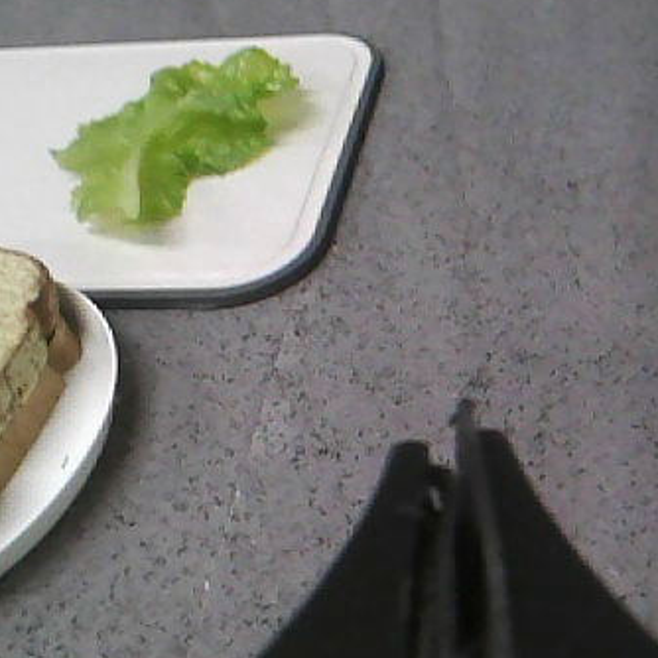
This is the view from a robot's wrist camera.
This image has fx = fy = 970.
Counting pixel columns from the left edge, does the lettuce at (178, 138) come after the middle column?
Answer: no
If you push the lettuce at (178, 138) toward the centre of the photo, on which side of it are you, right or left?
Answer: left
